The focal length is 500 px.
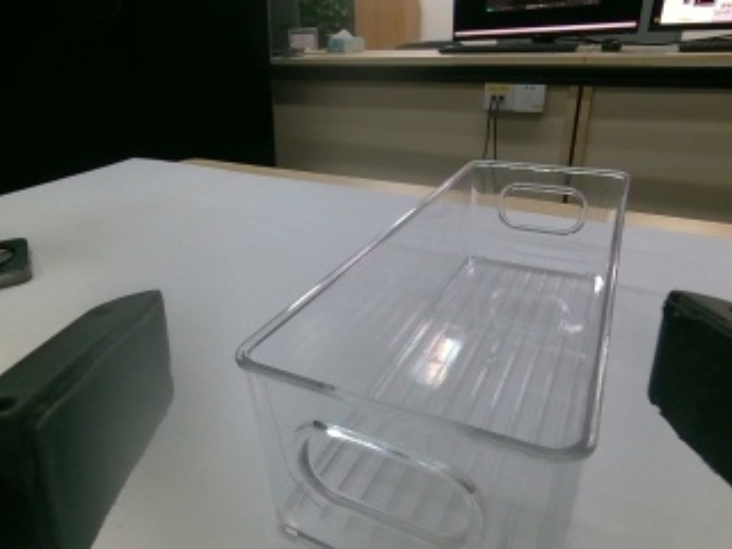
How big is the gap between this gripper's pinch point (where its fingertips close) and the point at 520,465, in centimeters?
4.8

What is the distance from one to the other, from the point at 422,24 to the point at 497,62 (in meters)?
1.910

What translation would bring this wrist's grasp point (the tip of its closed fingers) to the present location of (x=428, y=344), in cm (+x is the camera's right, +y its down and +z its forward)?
(2.7, 3.3, 16.5)

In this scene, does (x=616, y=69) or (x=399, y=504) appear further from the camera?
(x=616, y=69)

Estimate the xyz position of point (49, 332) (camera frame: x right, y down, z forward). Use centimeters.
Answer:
(-19.3, 3.6, 29.9)

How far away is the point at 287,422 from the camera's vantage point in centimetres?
15.0

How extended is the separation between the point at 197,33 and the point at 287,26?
0.881 meters

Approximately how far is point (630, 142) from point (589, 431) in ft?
4.893

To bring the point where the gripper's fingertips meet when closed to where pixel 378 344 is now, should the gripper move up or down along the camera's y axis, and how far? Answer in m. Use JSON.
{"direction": "down", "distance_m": 0.028}

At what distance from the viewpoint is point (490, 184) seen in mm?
339

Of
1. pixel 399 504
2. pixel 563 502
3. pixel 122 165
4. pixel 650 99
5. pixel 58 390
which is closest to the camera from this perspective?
pixel 58 390

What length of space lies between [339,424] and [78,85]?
64.30 inches

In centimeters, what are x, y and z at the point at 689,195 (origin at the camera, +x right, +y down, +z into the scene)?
(89.2, -21.8, 136.6)

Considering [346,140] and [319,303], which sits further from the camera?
[346,140]

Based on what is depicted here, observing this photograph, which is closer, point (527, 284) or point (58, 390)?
point (58, 390)

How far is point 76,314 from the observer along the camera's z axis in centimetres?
31.7

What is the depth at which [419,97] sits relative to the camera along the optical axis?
1575mm

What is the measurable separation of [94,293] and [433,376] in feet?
0.795

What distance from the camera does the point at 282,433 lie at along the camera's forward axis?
15.4cm

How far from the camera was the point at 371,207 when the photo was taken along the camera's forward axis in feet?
1.592

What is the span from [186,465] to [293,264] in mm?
191

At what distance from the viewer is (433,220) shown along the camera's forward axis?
0.283 meters

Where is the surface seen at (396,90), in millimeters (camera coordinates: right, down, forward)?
(99, -593, 1598)

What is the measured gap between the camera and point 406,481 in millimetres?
183

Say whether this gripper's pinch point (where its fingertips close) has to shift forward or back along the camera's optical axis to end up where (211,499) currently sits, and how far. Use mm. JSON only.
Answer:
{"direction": "forward", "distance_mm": 78}

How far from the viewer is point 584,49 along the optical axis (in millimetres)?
1450

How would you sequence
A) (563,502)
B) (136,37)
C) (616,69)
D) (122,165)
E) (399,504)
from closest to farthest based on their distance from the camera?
(563,502), (399,504), (122,165), (616,69), (136,37)
